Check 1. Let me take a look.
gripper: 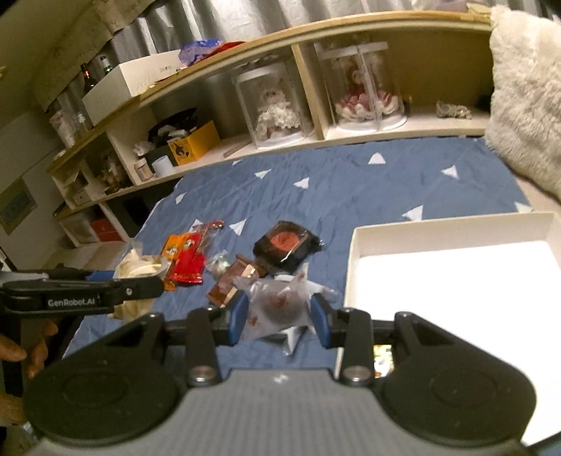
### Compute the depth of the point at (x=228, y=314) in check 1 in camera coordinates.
10.0 cm

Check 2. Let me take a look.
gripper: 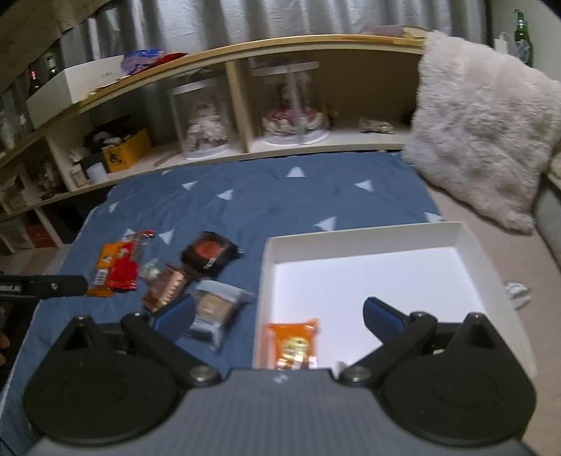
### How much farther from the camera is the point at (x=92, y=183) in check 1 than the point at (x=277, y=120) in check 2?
37.9 cm

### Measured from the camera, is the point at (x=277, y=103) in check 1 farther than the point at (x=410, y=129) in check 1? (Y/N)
Y

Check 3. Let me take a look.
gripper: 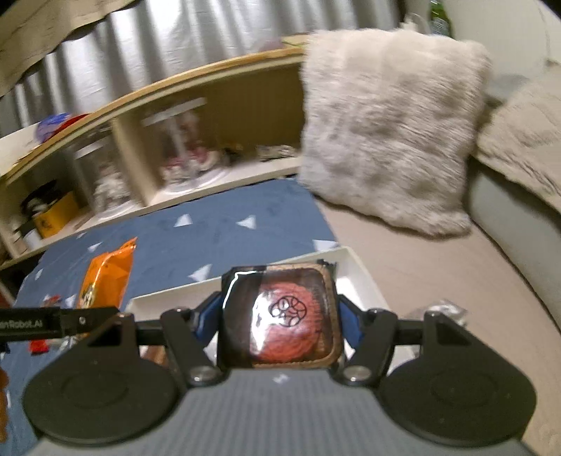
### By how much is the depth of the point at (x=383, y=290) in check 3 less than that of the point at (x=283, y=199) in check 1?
14.8 cm

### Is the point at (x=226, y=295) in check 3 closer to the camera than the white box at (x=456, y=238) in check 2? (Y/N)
Y

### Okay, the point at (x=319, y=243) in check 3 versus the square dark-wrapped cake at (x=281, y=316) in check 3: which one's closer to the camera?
the square dark-wrapped cake at (x=281, y=316) in check 3

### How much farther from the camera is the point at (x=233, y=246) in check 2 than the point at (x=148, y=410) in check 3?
37.0 cm

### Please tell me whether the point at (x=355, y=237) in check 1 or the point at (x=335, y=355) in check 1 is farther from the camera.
the point at (x=355, y=237) in check 1

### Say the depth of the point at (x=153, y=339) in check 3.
8.1 cm

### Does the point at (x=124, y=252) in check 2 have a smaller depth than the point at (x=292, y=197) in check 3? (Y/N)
Y

